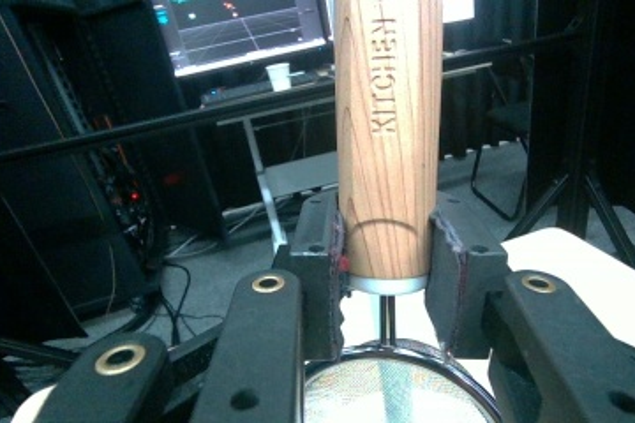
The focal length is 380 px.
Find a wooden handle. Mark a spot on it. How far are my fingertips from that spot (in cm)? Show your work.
Where the fingertips would meet: pixel (378, 237), depth ≈ 11.4 cm
Wooden handle: pixel (388, 30), depth ≈ 8.1 cm
Forward = object depth − fingertip depth = 8.1 − 11.4 = -3.3 cm
Right of the fingertips ≈ 0.0 cm
Down from the fingertips ≈ -4.6 cm
Straight-line distance = √(forward² + right² + down²) = √((-3.3)² + 0.0² + (-4.6)²) = 5.7 cm
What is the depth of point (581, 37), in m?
1.108
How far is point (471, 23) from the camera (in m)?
2.069
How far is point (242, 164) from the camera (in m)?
2.097
